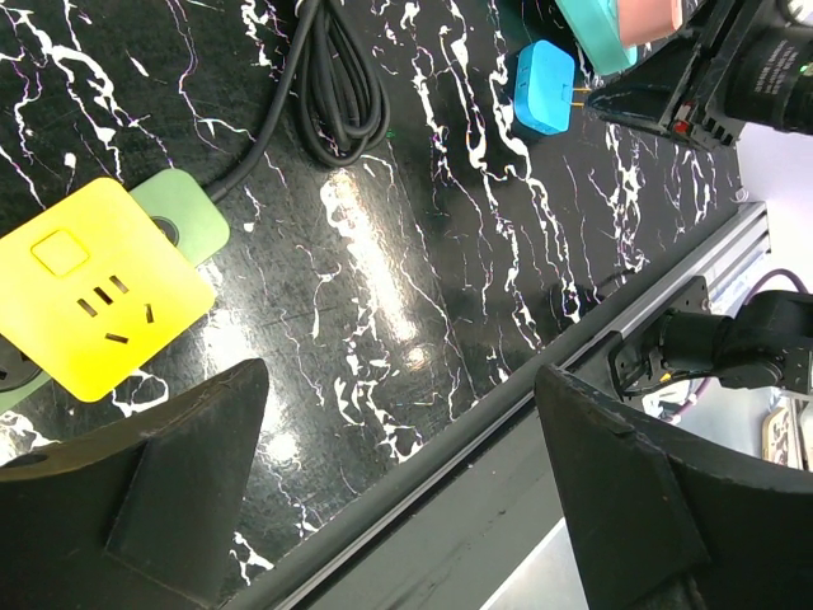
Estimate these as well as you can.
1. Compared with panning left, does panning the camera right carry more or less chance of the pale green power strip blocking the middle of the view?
less
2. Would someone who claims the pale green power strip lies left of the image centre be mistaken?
no
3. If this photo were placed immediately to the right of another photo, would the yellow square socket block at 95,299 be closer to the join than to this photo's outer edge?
yes
